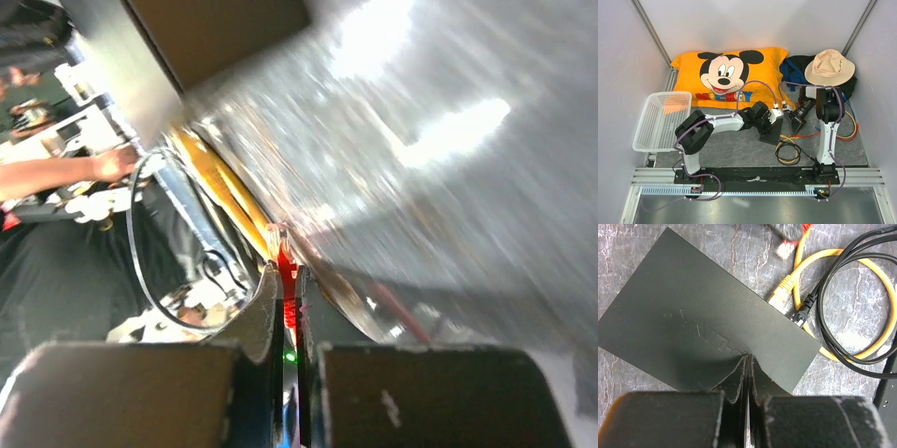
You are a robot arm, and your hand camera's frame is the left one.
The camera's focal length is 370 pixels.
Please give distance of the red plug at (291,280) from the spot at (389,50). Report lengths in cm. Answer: approximately 8.6 centimeters
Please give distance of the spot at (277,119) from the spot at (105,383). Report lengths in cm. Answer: approximately 7.6 centimeters
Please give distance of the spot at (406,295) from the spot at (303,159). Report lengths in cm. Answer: approximately 4.4 centimeters
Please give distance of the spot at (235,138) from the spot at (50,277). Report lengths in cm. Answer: approximately 85.7 centimeters
